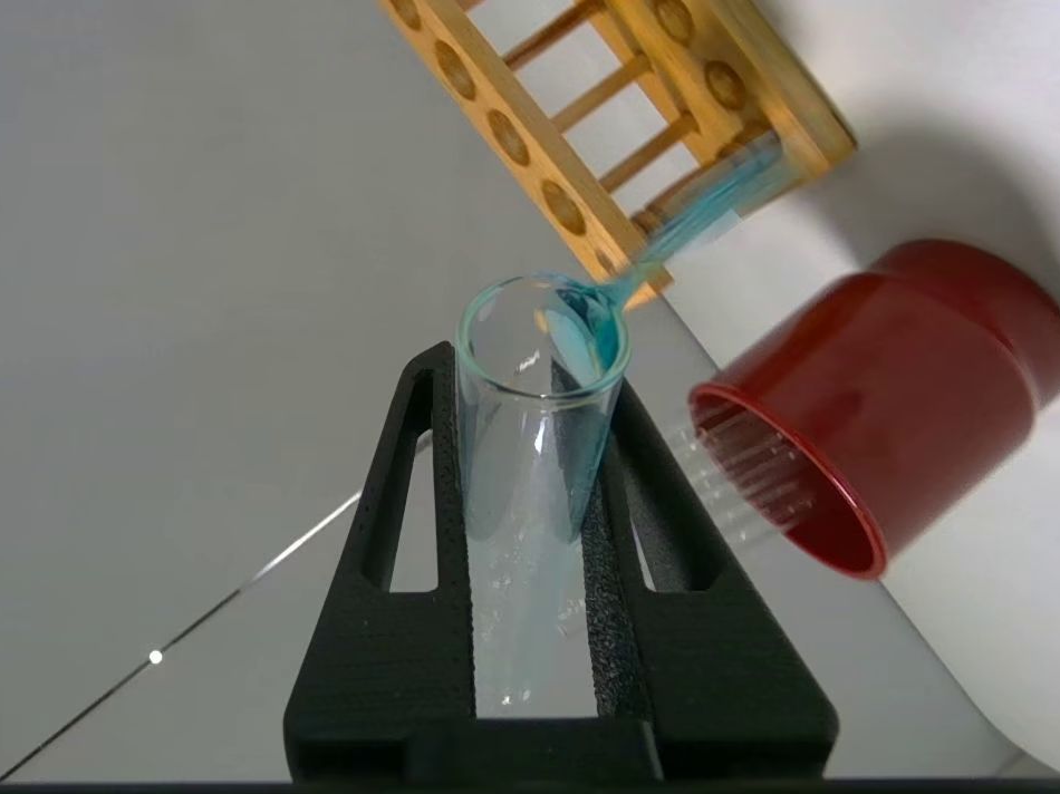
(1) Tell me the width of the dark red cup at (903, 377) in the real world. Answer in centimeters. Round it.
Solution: Best guess: 7 cm.
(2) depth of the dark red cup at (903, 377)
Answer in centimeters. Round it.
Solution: The depth is 21 cm.
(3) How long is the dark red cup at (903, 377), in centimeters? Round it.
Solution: close to 11 cm
